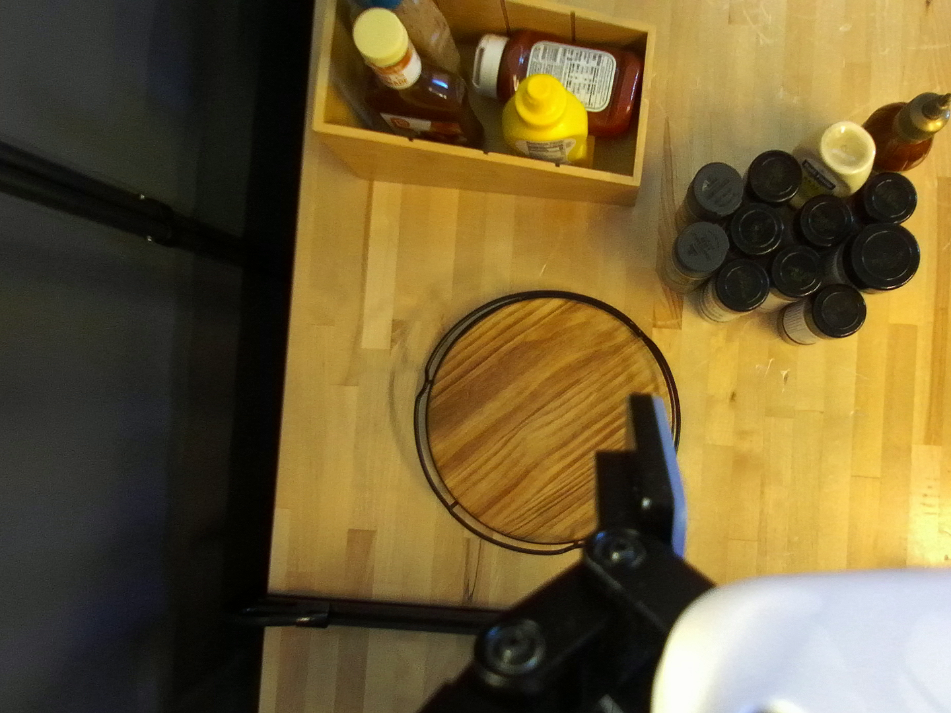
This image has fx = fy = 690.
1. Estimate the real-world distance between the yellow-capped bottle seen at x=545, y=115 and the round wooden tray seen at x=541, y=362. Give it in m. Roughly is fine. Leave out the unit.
0.22
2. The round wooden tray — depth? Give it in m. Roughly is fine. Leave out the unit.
0.65
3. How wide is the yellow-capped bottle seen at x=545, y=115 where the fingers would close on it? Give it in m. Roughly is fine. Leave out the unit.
0.07
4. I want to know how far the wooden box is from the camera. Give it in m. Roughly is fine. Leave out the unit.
0.61
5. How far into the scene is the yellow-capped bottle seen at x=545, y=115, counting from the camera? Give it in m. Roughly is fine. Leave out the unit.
0.55
